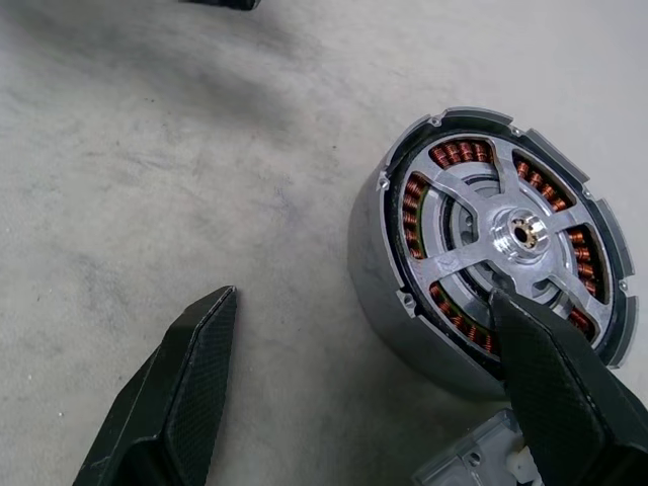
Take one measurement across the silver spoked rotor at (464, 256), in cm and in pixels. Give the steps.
Real span ≈ 8.4 cm
Edge pixels: (354, 286), (613, 216)
Span in the image = √((613 - 354)² + (286 - 216)²) = 268 px
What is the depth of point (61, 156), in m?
0.111
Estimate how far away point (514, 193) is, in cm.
11.7
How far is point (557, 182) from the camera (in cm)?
12.7
